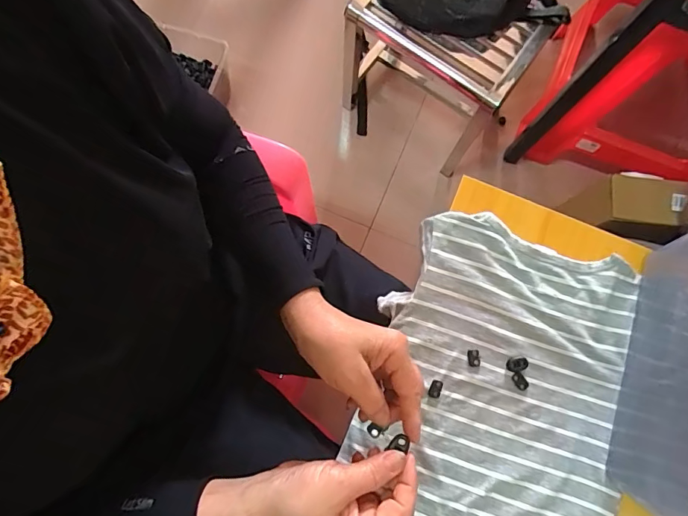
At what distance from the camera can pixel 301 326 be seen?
357 millimetres

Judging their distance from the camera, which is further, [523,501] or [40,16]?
[523,501]

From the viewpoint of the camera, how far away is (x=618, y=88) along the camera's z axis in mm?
796

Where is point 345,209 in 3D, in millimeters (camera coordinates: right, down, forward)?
(4, -115, 1044)

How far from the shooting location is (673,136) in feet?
3.551

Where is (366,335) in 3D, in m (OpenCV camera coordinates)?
(0.018, 0.062, 0.353)

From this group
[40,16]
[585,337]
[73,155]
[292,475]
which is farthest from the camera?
[585,337]

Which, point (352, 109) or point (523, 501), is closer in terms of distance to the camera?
point (523, 501)

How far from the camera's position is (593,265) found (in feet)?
1.591

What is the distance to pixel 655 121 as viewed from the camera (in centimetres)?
110.2

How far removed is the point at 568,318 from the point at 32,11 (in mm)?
501

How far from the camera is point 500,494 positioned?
44.1 cm

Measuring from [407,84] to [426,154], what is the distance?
172 millimetres

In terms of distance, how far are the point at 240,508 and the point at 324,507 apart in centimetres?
6.4

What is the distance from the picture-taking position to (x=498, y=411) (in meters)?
0.457

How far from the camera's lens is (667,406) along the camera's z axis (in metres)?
0.452

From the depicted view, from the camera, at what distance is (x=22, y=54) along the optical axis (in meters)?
0.198

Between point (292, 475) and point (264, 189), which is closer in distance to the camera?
point (292, 475)

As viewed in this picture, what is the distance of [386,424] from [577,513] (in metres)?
0.239

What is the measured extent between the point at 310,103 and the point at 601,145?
66.6 centimetres

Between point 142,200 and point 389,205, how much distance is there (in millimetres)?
831

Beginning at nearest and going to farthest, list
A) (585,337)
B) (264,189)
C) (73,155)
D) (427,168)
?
(73,155)
(264,189)
(585,337)
(427,168)

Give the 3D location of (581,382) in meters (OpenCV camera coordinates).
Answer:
(0.249, 0.131, 0.464)
